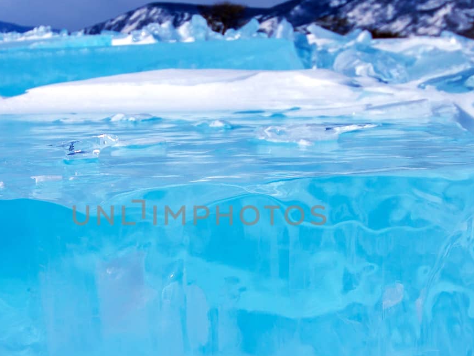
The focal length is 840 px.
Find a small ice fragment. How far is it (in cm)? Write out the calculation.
Position in the image: (307, 133)
Edge pixels: (258, 136), (376, 126)
Size in pixels = sqrt((376 - 258)^2 + (136 - 126)^2) = 118 px
Physical size ≈ 13.0 cm
Distance from the camera = focal length * physical size / size in pixels = 840 * 13.0 / 118 = 92.5 cm
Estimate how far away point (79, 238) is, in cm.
71.4
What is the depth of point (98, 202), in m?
0.69
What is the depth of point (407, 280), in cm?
68.5
